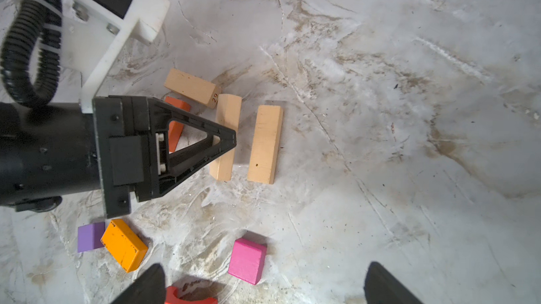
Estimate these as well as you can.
From the camera's view, would pushing the pink block seen at 247,256 on its left side make it slide toward the purple cube seen at 90,233?
Answer:
no
To switch this shot from landscape to portrait, suppose you rotate it a quarter turn to the right, clockwise. Would the purple cube seen at 90,233 then sit above or below the pink block seen at 247,256?
Answer:
above
